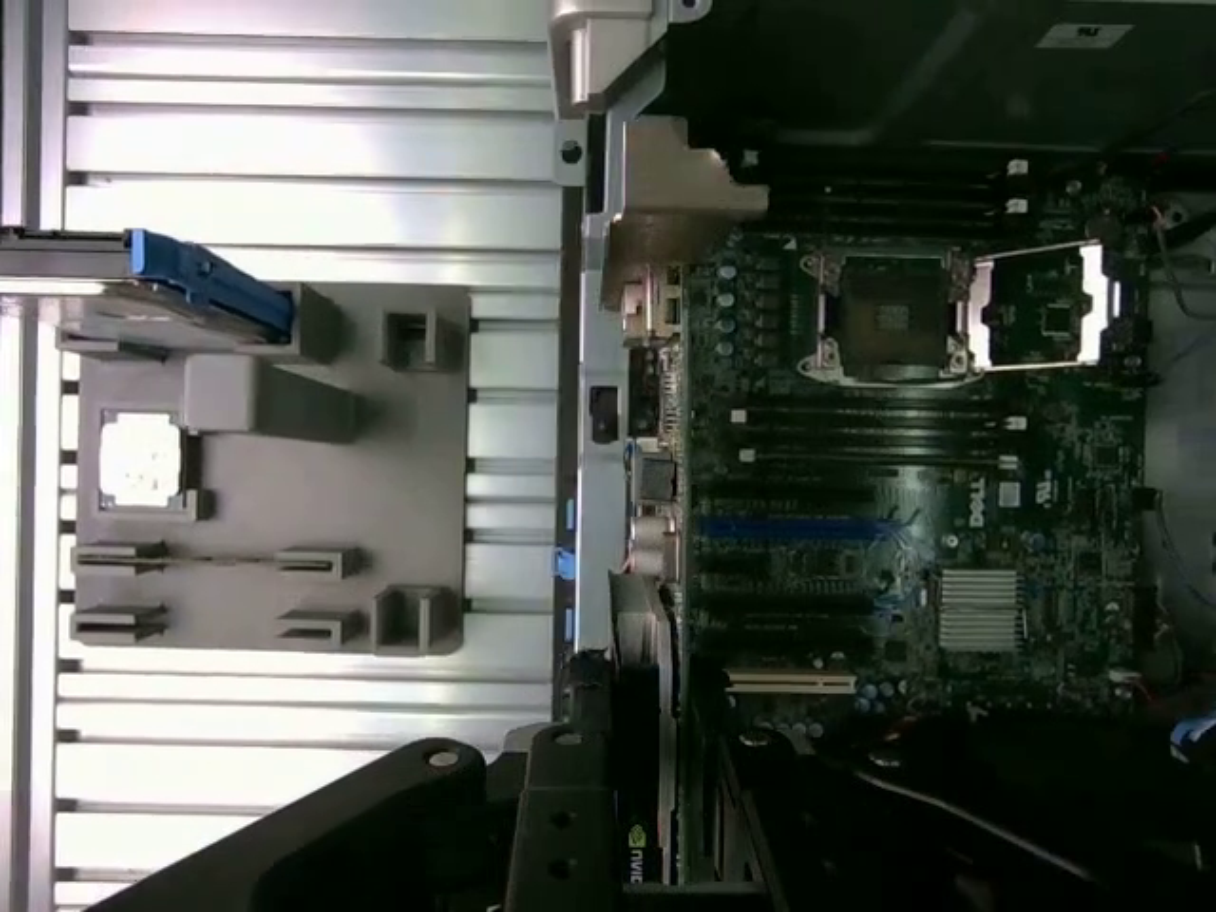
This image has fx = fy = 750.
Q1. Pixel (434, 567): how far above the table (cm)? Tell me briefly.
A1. Its height is 0.0 cm.

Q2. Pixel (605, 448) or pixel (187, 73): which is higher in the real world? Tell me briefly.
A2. It's pixel (605, 448).

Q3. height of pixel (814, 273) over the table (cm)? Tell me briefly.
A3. Its height is 1.8 cm.

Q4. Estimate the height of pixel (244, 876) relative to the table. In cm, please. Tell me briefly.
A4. It's 34.8 cm up.

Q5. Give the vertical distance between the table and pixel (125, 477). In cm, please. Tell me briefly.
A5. It's 2.1 cm up.

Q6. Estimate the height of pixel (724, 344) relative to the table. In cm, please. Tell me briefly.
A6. It's 2.5 cm up.

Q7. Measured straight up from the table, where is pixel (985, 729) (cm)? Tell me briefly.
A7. It's 2.9 cm up.

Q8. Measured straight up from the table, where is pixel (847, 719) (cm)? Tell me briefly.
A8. It's 1.9 cm up.

